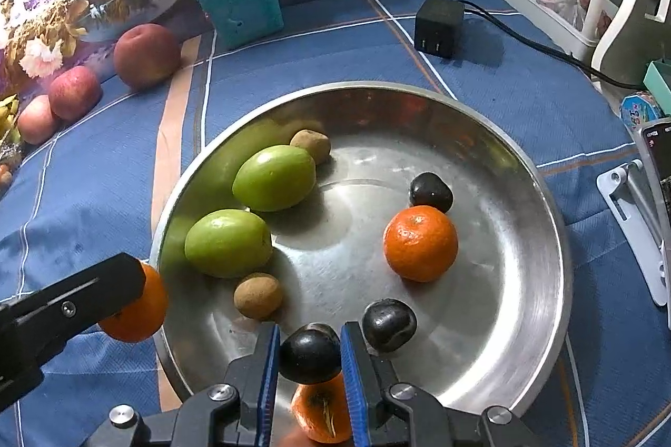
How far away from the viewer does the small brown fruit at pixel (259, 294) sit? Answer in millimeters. The small brown fruit at pixel (259, 294) sits about 168 mm away.
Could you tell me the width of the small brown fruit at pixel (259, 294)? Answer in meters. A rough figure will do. That'd be about 0.03 m.
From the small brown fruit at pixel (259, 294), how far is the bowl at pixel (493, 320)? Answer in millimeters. About 131 mm.
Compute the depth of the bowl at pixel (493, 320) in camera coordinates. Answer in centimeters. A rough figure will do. 16 cm from the camera.
